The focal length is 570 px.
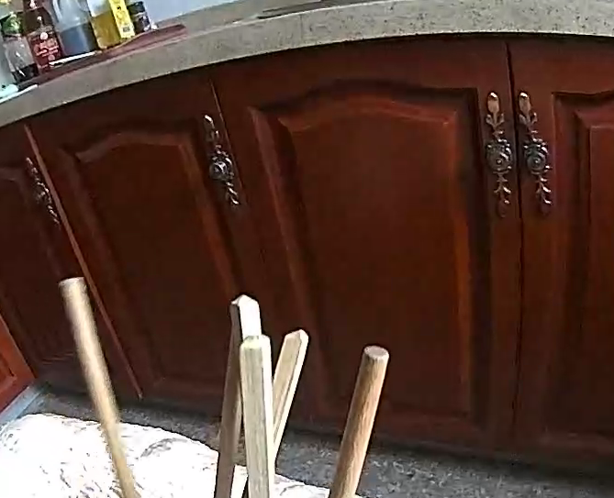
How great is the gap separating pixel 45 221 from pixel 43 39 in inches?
19.08

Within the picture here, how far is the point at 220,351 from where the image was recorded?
1.06 metres

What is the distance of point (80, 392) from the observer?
1341 millimetres

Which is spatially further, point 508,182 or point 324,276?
point 324,276

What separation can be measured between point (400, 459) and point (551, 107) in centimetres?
70.8

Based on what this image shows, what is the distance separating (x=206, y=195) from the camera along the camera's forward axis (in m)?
0.89

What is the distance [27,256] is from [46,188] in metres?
0.21

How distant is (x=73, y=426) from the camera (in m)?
0.39

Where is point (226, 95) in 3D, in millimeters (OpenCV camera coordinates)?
(-109, -225, 792)

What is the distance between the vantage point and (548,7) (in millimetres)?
562

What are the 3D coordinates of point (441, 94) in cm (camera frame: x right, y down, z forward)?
(17.0, -20.2, 68.5)

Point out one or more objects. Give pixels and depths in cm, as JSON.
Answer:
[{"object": "stone counter", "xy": [414, 16], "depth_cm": 63.0}, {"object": "chopstick", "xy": [262, 483], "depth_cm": 11.9}]

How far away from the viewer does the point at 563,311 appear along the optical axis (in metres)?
0.75

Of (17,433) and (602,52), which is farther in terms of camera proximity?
(602,52)

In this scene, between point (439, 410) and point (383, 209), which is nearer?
point (383, 209)

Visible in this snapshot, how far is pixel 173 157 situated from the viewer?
878mm

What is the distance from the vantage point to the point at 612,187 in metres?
0.64

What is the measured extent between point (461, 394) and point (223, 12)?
3.281 ft
